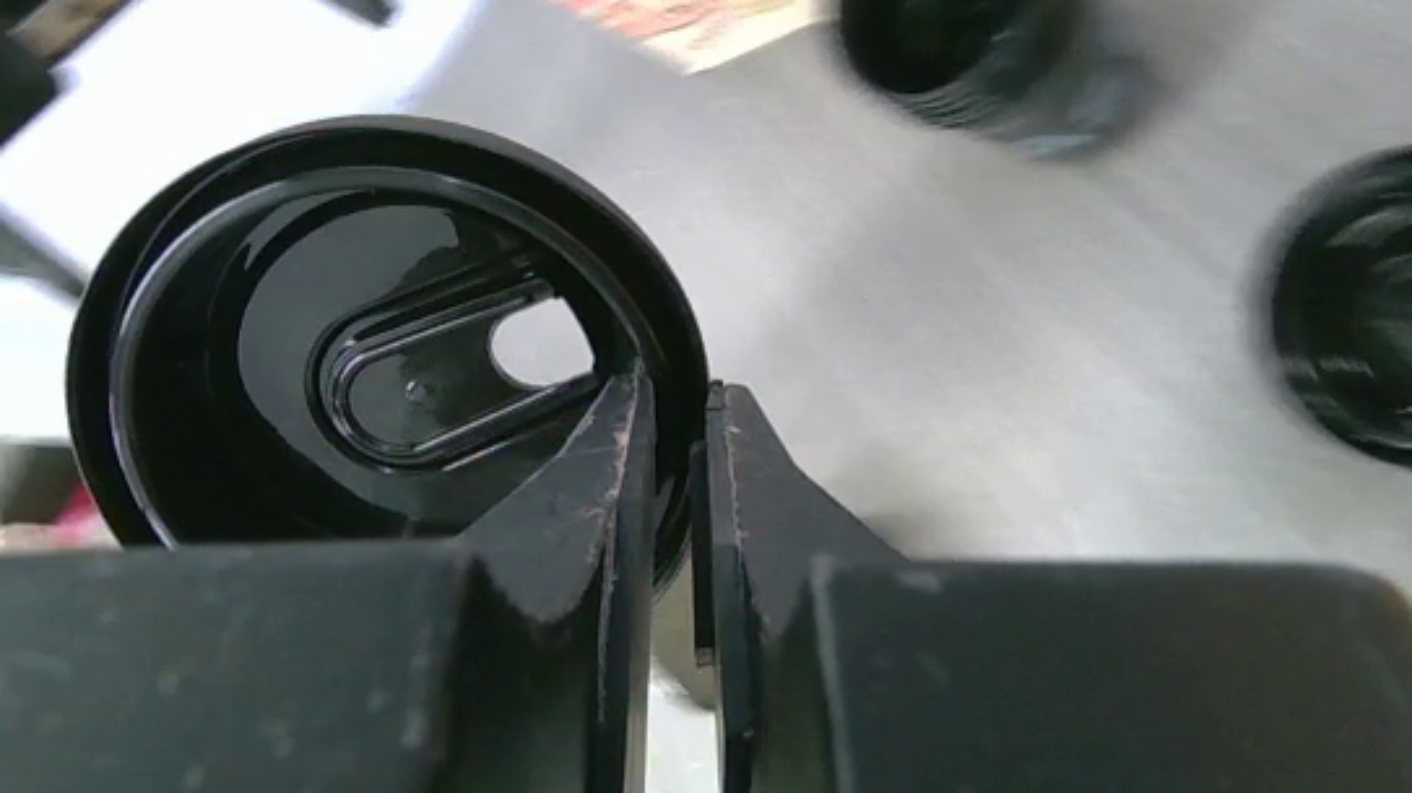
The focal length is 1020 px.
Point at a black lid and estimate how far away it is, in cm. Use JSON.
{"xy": [282, 370], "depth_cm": 15.3}
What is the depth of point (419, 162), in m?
0.129
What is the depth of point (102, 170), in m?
0.828
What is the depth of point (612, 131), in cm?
64.7
